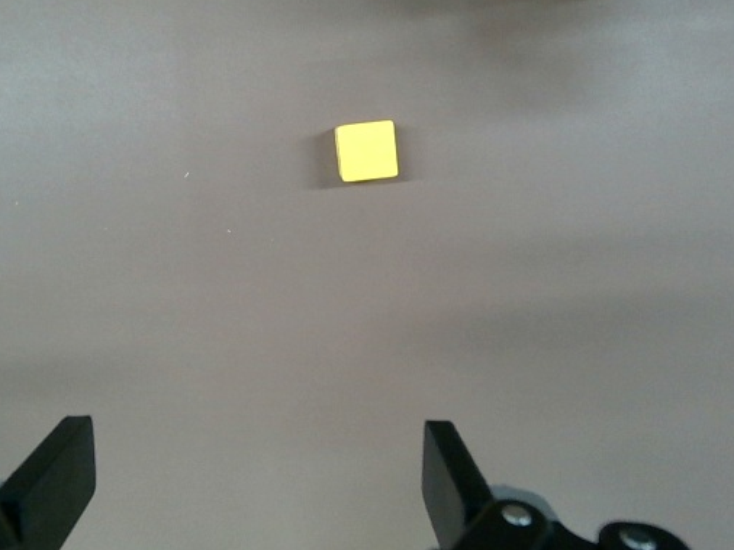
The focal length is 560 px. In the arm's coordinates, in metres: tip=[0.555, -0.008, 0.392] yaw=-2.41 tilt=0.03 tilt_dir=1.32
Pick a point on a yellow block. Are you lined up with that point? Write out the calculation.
Yellow block: at (366, 147)
Going straight down, the gripper lands at: (296, 236)
Gap right in the image ~ 0.063 m
Gap up in the image ~ 0.086 m
Image right, in the arm's axes = (cos(yaw), sin(yaw)) = (cos(-2.41), sin(-2.41)) = (-0.744, -0.668)
Image up, in the arm's axes = (-sin(yaw), cos(yaw)) = (0.668, -0.744)
Move = gap right * image right + gap up * image up = 0.063 * (-0.744, -0.668) + 0.086 * (0.668, -0.744) = (0.011, -0.106) m
Target = tip + move = (0.555, -0.008) + (0.011, -0.106) = (0.566, -0.114) m
Distance to move = sqrt(0.011**2 + (-0.106)**2) = 0.107 m
Lined up (within 0.02 m)? 0.107 >= 0.02, so no
